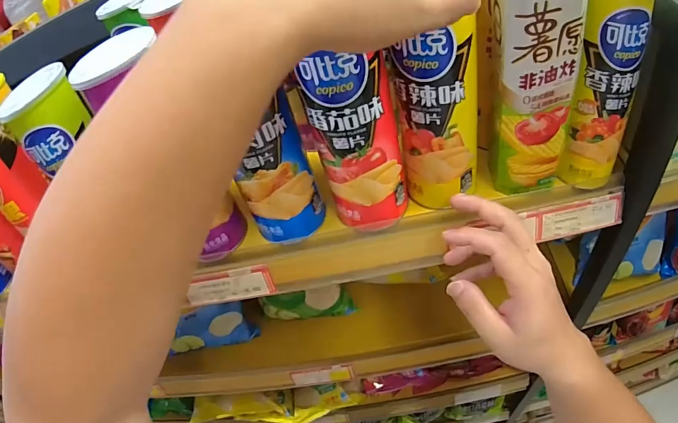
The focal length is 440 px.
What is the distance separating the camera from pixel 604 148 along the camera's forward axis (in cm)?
32.4

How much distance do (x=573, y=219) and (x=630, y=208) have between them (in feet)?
0.221

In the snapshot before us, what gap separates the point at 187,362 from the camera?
629 millimetres

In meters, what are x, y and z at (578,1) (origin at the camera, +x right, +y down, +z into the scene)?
(0.150, -0.133, 0.220)

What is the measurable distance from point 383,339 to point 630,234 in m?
0.375

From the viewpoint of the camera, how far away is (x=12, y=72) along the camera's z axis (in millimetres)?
466

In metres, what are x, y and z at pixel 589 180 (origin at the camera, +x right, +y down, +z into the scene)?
(0.233, -0.031, 0.356)

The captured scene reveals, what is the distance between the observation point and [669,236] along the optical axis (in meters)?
0.536

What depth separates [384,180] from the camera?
0.342 meters

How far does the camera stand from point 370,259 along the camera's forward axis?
399 millimetres

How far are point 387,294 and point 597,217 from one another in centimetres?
34.6

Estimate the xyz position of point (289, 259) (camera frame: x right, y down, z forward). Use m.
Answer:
(-0.045, 0.044, 0.395)

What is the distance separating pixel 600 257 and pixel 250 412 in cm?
67.1

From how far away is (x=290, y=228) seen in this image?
384 mm

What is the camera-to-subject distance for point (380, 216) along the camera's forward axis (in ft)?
1.211

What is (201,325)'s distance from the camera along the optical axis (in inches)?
23.82
